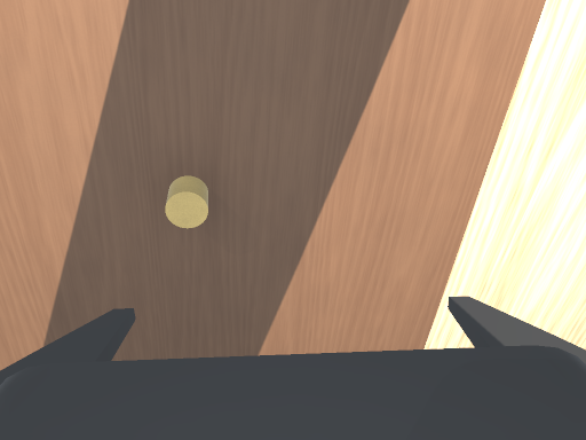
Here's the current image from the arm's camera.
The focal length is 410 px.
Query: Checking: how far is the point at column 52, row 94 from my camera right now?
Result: 7.9 inches
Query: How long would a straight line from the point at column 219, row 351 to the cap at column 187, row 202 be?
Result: 5.6 inches
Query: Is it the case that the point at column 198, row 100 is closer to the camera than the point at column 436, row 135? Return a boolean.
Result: true
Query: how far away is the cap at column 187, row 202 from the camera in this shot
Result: 8.6 inches
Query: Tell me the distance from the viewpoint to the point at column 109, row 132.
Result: 8.4 inches
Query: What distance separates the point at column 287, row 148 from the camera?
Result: 9.3 inches
